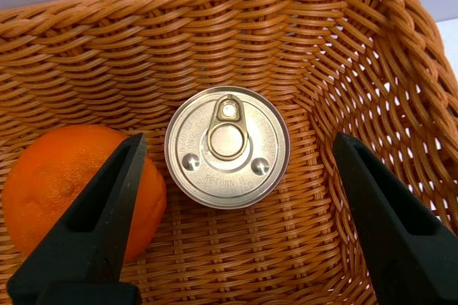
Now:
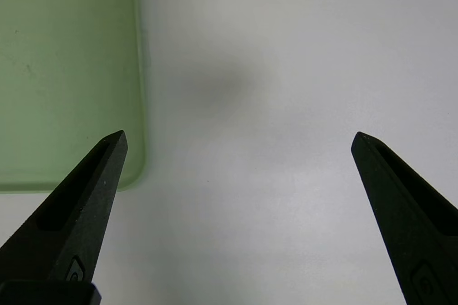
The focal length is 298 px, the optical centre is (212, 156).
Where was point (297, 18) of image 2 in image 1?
out of view
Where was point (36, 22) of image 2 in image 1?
out of view
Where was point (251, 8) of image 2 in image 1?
out of view
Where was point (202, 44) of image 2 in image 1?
out of view
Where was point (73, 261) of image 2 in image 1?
on the gripper
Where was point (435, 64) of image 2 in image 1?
out of view
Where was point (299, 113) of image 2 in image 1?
out of view
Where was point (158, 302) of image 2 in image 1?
out of view
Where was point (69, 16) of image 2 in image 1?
out of view
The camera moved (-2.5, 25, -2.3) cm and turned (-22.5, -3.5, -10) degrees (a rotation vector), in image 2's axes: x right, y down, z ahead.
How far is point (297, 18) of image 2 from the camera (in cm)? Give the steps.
Same point in image 1: out of view, so can't triangulate
Estimated depth ≈ 25.6 cm
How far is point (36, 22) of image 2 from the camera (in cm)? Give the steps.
Same point in image 1: out of view, so can't triangulate
Estimated depth ≈ 26.3 cm
